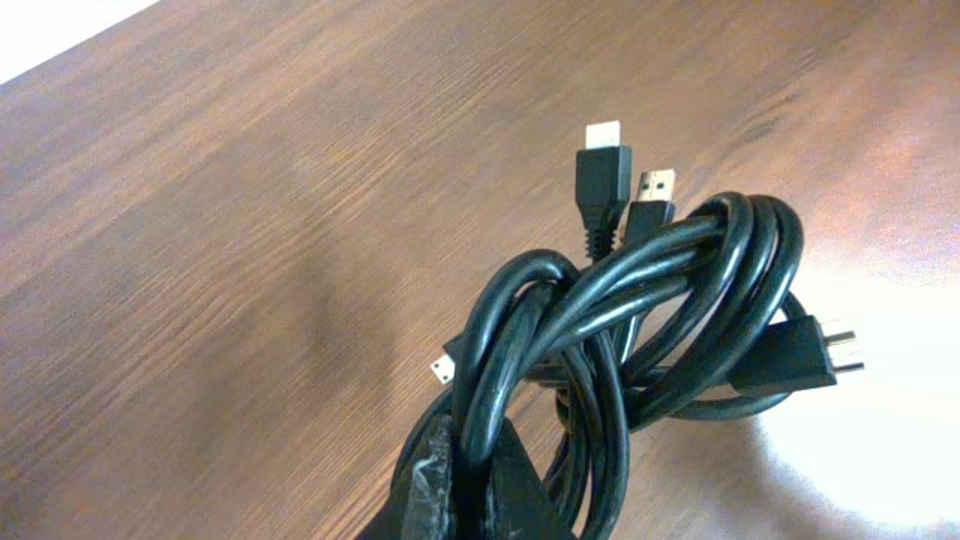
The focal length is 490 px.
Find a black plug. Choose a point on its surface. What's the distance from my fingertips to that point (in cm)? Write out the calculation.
Where the fingertips would meet: at (476, 443), depth ≈ 9.5 cm
Black plug: at (605, 159), depth ≈ 18.0 cm
Ahead = object depth - fingertip depth = 18.0 - 9.5 = 8.5 cm
Right of the fingertips ≈ 4.7 cm
Down from the fingertips ≈ -7.5 cm
Distance = √(ahead² + right² + down²) = √(8.5² + 4.7² + (-7.5)²) = 12.3 cm
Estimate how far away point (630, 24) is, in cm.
42.0
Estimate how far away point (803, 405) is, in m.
0.308
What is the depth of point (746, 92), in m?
0.402
